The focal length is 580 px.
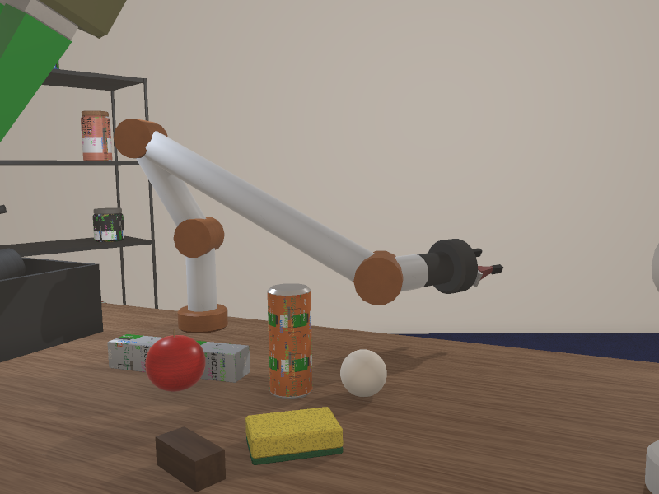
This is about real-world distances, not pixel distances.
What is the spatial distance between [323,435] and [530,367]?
1.243 ft

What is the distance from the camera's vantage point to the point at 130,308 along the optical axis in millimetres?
1197

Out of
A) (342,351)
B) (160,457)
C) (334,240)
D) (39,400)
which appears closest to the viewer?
(160,457)

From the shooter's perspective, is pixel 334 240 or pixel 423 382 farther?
pixel 334 240

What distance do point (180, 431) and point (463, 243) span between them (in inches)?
20.09

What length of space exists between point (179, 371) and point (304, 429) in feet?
0.703

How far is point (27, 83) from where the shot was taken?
0.206 metres

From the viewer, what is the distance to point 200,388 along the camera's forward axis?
2.443ft

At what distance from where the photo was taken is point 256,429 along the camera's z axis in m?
0.563

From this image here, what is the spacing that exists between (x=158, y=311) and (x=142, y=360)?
37.0cm

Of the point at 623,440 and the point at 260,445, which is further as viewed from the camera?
the point at 623,440

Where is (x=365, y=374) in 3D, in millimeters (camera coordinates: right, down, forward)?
(42, 149, 682)

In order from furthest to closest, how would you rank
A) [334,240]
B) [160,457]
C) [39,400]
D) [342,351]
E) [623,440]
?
[342,351]
[334,240]
[39,400]
[623,440]
[160,457]

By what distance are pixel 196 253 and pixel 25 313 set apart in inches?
10.75

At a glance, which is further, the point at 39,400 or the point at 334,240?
the point at 334,240

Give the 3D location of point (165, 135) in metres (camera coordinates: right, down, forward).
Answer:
(-0.291, -0.199, 1.037)

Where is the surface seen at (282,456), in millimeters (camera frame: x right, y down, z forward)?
(-44, 198, 551)

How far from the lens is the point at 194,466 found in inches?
19.60

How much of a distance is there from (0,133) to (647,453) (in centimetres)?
52.9

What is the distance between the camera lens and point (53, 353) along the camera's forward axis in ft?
2.944

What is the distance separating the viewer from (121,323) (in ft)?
3.536

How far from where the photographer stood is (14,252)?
103.7 cm

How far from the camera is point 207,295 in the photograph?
3.320 ft
